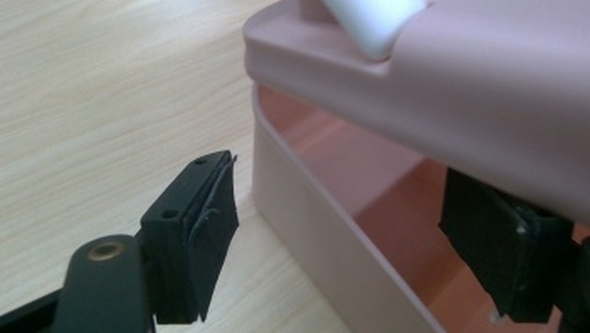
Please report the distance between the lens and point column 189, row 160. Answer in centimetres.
That's 27.1 cm.
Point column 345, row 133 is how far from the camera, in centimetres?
The camera is 29.8 cm from point column 345, row 133.
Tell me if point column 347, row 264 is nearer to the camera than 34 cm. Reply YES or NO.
YES
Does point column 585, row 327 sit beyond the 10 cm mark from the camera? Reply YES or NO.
NO
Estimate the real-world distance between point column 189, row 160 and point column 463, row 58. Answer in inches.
It's about 9.1 in.
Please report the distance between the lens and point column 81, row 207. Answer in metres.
The camera is 0.247 m from point column 81, row 207.
